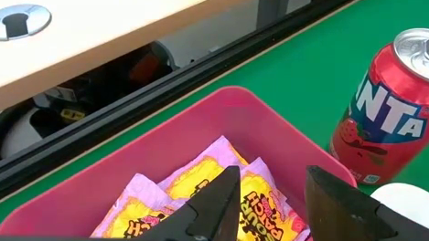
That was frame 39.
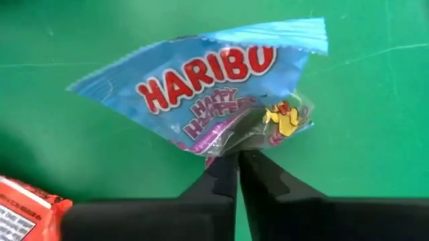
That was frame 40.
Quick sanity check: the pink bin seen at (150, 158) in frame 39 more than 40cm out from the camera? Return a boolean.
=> False
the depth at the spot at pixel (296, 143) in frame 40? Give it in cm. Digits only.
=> 9.6
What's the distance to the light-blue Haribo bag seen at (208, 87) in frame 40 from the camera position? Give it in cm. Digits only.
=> 8.3
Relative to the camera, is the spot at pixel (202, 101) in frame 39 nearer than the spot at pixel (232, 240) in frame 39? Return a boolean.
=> False
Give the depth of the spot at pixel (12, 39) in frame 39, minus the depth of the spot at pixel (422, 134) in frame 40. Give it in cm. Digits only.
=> 24.6
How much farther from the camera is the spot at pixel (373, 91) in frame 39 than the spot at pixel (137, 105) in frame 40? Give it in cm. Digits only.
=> 10.7
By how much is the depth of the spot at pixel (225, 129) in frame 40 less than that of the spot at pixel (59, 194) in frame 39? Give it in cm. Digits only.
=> 9.5
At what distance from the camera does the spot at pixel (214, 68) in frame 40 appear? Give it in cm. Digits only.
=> 8.0
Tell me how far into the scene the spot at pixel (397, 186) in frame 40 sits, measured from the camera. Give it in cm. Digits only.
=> 10.5
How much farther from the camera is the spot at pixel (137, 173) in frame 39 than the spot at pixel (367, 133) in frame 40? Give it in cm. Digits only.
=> 12.1
